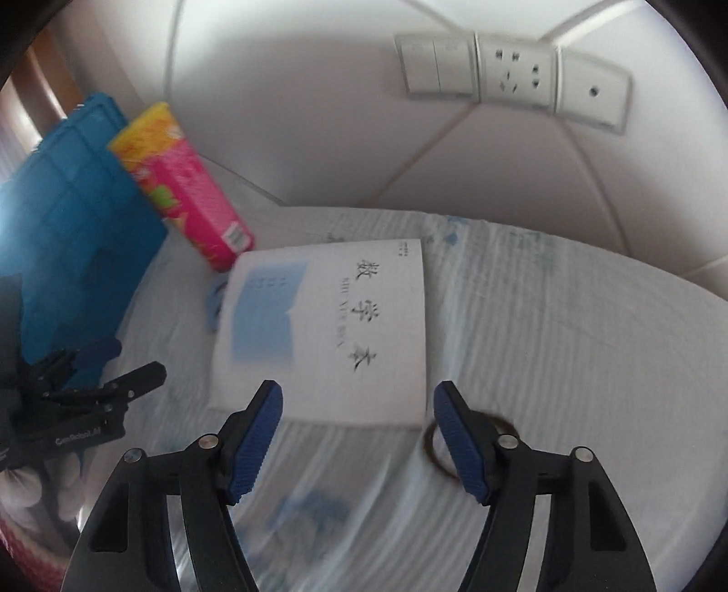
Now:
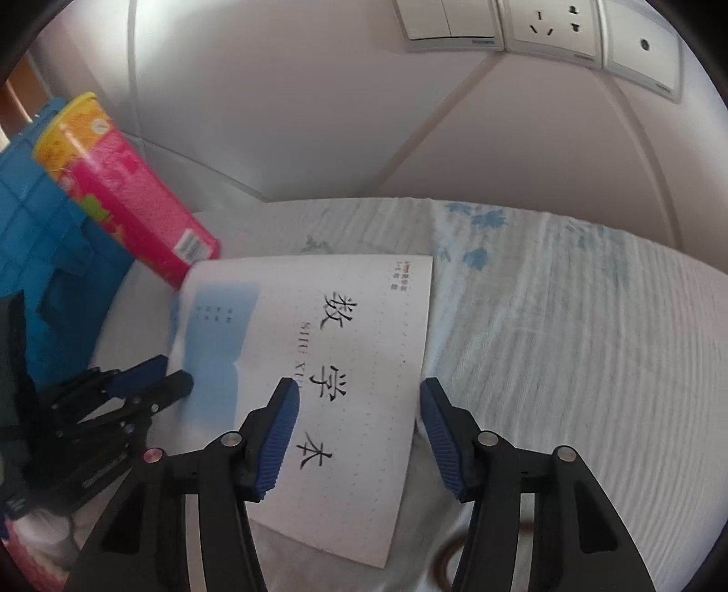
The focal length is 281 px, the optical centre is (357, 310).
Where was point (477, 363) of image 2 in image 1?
[446, 312]
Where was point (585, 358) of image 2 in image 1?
[517, 312]
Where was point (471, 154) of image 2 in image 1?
[451, 177]
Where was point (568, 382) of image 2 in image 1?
[505, 325]
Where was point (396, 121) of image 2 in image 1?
[395, 150]
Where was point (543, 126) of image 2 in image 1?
[507, 158]
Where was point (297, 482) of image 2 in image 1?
[330, 392]
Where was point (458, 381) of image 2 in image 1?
[434, 322]
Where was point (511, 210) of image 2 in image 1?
[473, 221]
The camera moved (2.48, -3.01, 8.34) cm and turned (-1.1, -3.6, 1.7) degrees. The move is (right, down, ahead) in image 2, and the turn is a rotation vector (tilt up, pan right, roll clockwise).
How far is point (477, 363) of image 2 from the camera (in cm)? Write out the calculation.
Same point in image 1: (446, 312)
Lens distortion: too large to triangulate
Depth ≈ 12.5 cm
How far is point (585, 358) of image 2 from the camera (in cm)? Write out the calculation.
Same point in image 1: (517, 312)
Lens distortion: too large to triangulate
Depth ≈ 10.5 cm
